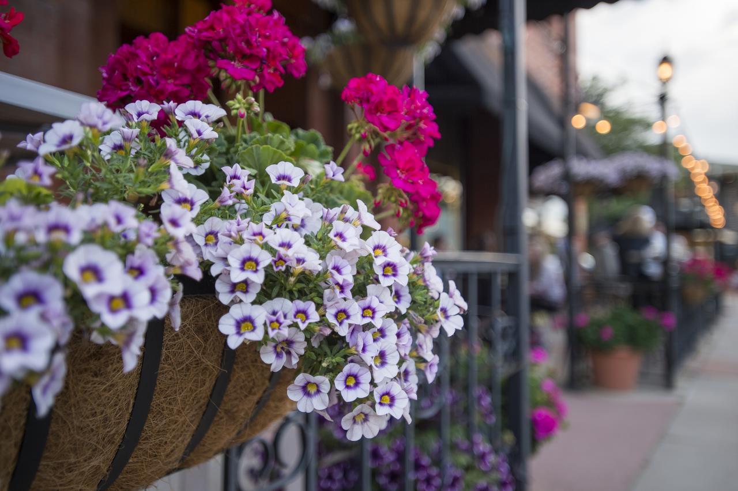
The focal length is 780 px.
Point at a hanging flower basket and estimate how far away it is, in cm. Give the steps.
Pixel: (368, 63)
Edge pixels: (323, 63), (411, 63)
Size in pixels = 411 - 323 = 88 px
Physical size ≈ 40.6 cm
Depth = focal length × physical size / size in pixels = 780 × 40.6 / 88 = 359.9 cm
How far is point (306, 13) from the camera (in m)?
4.403
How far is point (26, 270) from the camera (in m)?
1.619
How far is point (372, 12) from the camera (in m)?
3.222
